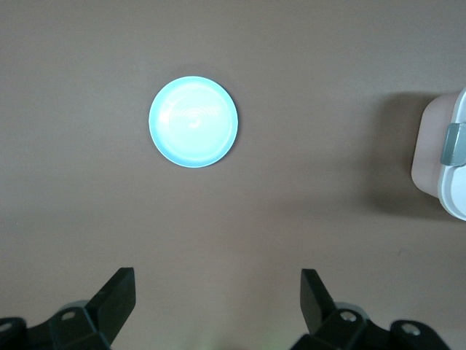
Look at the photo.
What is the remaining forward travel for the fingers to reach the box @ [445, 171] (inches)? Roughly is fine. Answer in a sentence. The forward distance from the fingertips along the gripper's pointing direction to the box @ [445, 171] is 11 inches.
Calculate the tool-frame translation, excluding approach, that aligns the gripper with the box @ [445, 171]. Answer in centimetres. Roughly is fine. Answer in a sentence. The alignment correction needed for the box @ [445, 171] in the gripper's frame is 34 centimetres right and 5 centimetres up.
